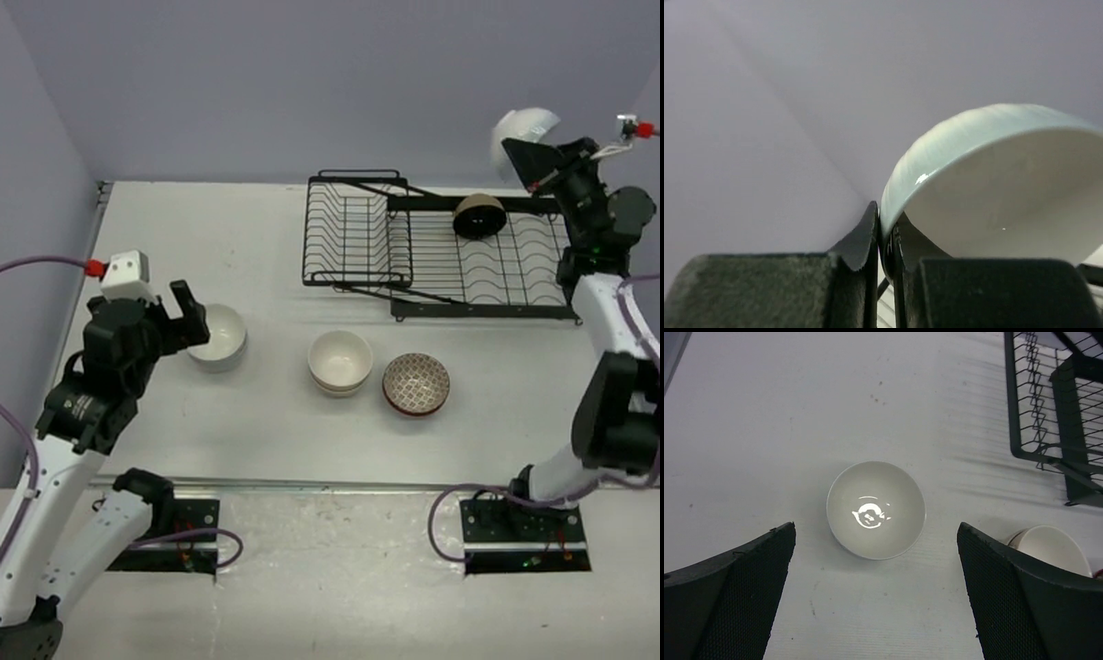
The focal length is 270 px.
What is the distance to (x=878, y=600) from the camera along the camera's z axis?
362 millimetres

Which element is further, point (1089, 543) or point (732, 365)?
point (1089, 543)

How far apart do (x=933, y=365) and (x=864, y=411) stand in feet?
0.575

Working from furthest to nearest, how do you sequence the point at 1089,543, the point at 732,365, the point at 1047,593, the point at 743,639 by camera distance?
the point at 1089,543 > the point at 732,365 > the point at 743,639 > the point at 1047,593

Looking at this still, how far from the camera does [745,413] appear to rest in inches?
15.71

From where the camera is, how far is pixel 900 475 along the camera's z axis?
0.329 m

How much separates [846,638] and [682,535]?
0.246 meters

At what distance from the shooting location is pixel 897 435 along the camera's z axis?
0.441 m

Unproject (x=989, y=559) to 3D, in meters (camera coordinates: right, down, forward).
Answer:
(0.039, 0.024, 0.102)

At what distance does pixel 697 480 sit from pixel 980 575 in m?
0.390

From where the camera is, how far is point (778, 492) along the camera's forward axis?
1.231 ft

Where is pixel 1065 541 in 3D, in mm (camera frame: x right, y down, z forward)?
(239, 59, 358)

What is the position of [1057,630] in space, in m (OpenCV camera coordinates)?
(0.042, 0.033, 0.065)

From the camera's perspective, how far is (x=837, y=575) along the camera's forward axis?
1.182ft

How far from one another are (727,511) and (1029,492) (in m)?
0.474

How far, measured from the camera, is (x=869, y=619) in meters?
0.352

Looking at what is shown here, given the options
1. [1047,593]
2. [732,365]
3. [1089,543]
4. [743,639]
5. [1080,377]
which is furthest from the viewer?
[1080,377]

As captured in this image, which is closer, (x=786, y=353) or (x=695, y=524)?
(x=695, y=524)

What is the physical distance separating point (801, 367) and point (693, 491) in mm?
253

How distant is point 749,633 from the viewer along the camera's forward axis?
0.314 feet

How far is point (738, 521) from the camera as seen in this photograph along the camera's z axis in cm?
35.4

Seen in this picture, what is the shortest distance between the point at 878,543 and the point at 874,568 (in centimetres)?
4.3

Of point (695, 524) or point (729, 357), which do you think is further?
point (729, 357)
